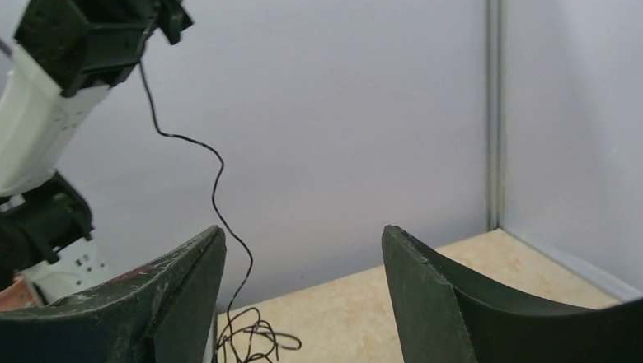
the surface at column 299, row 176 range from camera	0.770 meters
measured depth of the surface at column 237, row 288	0.814 meters
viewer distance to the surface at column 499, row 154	0.857 meters
